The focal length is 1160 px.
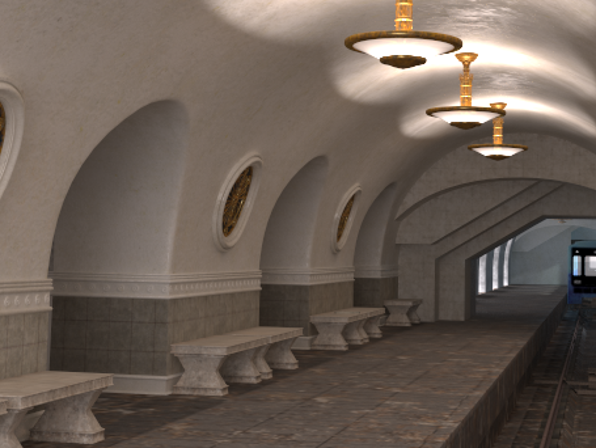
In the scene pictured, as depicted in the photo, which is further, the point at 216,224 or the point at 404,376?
the point at 404,376

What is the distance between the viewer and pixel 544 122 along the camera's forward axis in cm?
2116

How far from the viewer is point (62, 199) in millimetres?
9544

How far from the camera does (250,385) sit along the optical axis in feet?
42.8

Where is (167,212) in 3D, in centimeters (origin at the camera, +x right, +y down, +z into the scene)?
(-135, -12, 1214)

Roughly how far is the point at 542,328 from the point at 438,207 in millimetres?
3933

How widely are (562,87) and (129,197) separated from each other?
6.51 meters

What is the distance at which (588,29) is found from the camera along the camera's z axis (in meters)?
10.5

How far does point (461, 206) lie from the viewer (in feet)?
81.5

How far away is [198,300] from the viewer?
42.8ft

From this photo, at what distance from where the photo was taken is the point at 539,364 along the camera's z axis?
88.5 ft

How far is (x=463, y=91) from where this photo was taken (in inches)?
567

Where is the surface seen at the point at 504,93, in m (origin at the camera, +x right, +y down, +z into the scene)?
(3.23, -2.03, 17.89)

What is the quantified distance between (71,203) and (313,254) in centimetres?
639

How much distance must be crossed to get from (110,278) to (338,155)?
18.7 ft

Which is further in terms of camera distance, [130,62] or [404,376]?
[404,376]

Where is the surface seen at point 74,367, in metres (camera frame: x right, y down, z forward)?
(-2.32, 1.48, 12.40)

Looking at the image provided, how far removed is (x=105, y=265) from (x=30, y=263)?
3131 millimetres

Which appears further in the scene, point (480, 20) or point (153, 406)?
point (480, 20)

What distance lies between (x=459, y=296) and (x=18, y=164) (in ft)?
61.2

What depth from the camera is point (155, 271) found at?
12.2 meters

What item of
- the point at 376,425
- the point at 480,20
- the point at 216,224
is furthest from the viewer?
the point at 216,224

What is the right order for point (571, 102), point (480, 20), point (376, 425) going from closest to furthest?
point (376, 425) → point (480, 20) → point (571, 102)
